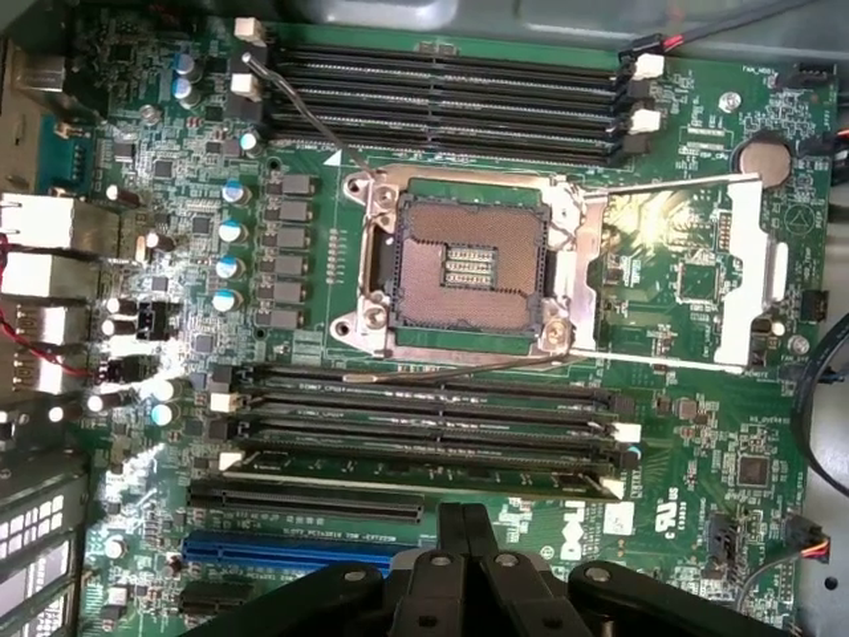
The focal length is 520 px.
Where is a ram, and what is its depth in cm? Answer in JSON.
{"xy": [426, 465], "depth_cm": 19.7}
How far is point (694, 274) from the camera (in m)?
0.21
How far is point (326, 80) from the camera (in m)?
0.20
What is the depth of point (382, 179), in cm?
20.4
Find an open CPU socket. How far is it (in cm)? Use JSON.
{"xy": [458, 259], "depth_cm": 20.7}
